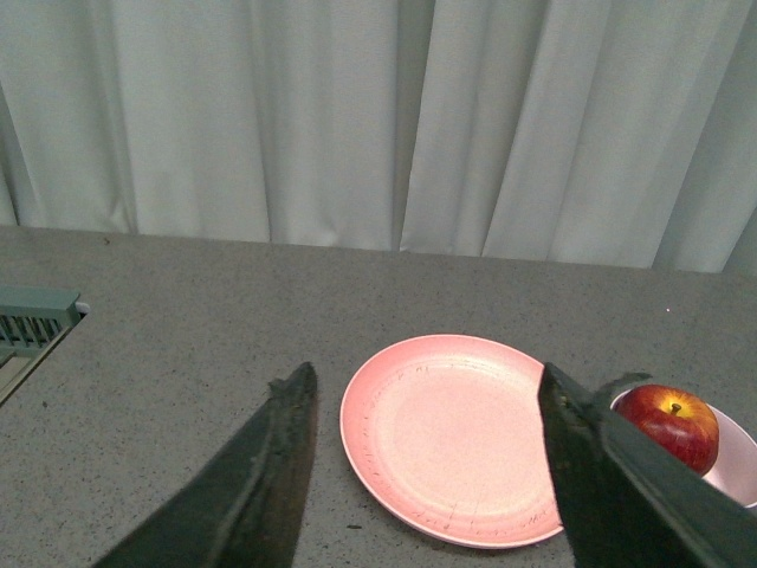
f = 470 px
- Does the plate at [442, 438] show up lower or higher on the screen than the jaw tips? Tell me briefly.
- In the camera image, the plate at [442, 438] appears lower than the jaw tips.
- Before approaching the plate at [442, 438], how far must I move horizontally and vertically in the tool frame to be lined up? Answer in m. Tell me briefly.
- Go 0.049 m to the right and 0.262 m down.
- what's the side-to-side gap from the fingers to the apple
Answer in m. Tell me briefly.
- About 0.229 m to the right, I think.
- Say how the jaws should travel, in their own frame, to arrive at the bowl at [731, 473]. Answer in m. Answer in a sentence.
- Move 0.288 m to the right, 0.263 m down and 0.185 m forward.
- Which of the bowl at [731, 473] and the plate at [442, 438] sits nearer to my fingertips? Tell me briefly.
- It's the plate that's closer.
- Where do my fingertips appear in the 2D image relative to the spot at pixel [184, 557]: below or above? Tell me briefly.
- In the 2D image, the fingertips are above the spot at pixel [184, 557].
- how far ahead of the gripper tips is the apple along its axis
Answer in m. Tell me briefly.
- About 0.196 m along the axis.
